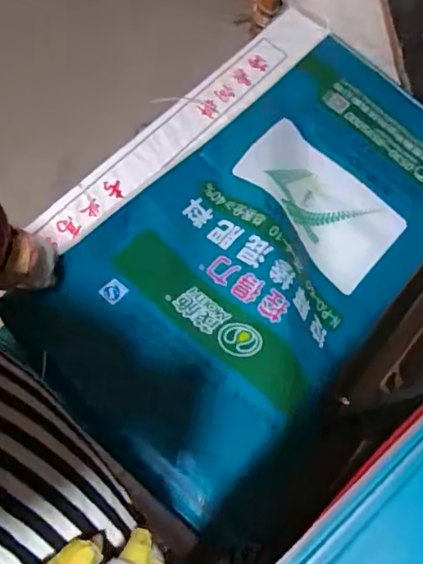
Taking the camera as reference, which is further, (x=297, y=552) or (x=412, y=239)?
(x=412, y=239)

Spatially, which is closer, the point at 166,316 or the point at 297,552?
the point at 297,552

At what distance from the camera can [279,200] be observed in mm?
969

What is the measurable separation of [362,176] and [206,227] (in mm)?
384

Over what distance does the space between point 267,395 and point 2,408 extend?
1.450 ft

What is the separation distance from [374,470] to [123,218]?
629mm

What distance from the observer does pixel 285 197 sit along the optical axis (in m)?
0.980

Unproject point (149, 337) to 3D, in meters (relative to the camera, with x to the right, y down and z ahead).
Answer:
(-0.089, 0.081, 0.752)

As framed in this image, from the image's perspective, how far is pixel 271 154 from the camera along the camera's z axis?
40.21 inches

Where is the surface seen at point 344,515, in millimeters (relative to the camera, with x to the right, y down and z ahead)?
(73, 129, 287)

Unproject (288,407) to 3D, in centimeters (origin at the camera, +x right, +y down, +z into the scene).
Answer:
(11.2, 18.6, 76.8)

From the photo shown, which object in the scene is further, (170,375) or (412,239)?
(412,239)

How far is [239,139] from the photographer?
1042 millimetres

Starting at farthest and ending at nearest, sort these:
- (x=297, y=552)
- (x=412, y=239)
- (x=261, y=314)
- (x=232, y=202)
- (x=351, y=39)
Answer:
(x=351, y=39), (x=412, y=239), (x=232, y=202), (x=261, y=314), (x=297, y=552)

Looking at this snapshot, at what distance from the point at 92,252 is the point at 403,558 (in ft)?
1.962

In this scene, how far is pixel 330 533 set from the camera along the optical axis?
11.12 inches

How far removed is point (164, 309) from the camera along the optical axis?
0.788 m

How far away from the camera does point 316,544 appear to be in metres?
0.279

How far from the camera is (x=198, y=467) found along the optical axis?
0.680 meters

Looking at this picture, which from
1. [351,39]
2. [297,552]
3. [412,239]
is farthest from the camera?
[351,39]

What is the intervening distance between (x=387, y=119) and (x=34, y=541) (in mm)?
1054

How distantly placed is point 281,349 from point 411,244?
43.5cm

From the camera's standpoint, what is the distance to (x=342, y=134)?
1.119 m
